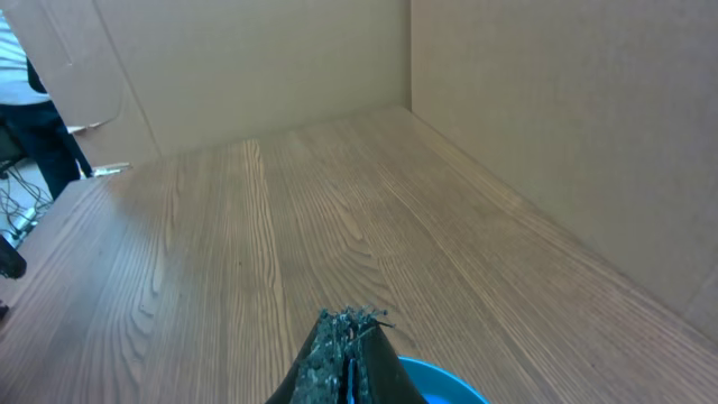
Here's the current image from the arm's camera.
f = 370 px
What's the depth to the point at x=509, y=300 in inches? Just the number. 15.9
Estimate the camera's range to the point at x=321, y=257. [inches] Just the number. 19.9
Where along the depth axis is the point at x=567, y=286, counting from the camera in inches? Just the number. 16.2
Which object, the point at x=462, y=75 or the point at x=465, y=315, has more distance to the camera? point at x=462, y=75
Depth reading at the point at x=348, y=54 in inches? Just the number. 34.4
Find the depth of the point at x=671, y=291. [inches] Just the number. 14.5
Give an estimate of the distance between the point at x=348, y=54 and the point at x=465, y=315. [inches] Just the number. 27.2
